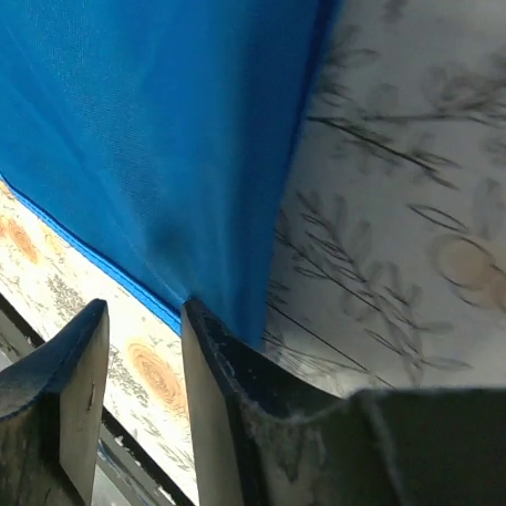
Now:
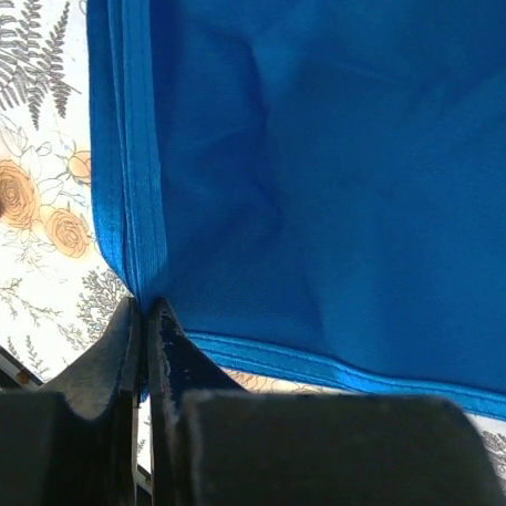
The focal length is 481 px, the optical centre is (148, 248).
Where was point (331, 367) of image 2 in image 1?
hidden
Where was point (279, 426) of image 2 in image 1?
on the gripper
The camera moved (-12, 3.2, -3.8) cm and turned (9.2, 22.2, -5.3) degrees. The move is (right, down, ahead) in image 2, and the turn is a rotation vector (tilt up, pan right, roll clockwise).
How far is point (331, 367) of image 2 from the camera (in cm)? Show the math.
Same point in image 1: hidden, so can't triangulate
Estimated depth ~ 19.0 cm
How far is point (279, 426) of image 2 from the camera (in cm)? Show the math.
Same point in image 1: it moves with the camera, so can't triangulate
Estimated depth ~ 3.2 cm
